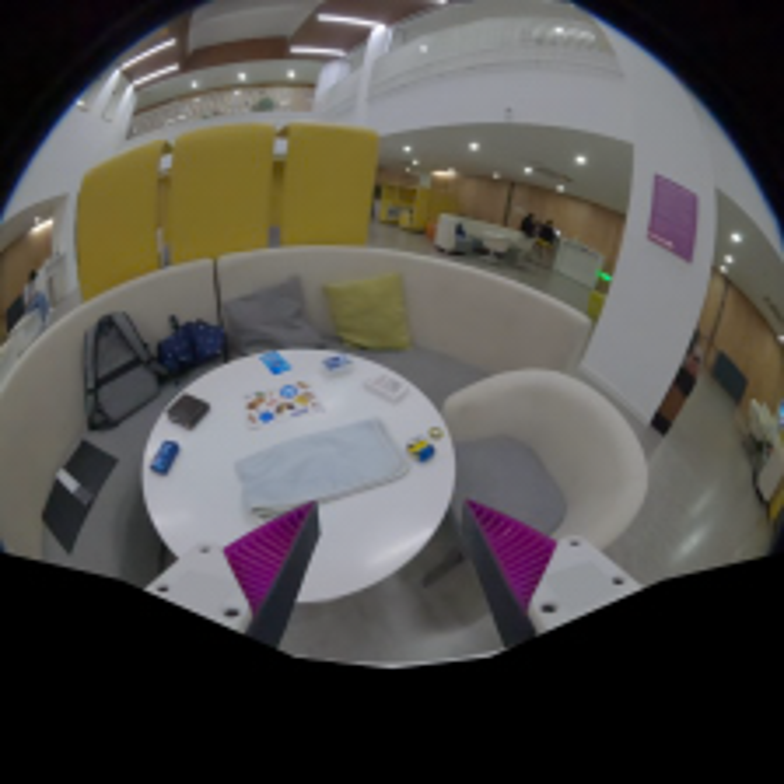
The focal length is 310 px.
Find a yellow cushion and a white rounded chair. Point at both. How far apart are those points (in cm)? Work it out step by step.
Yellow cushion: pixel (365, 309), depth ≈ 151.1 cm
White rounded chair: pixel (544, 439), depth ≈ 102.1 cm
Difference in the image plane ≈ 90.9 cm
Depth difference = 151.1 - 102.1 = 49.0 cm
Distance = √(difference in the image plane² + depth difference²) = √(90.9² + 49.0²) = 103.3 cm
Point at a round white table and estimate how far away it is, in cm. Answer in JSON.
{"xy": [218, 519], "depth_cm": 50.7}
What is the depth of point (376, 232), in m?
6.998
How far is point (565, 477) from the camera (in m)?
0.924
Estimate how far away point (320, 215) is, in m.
1.480
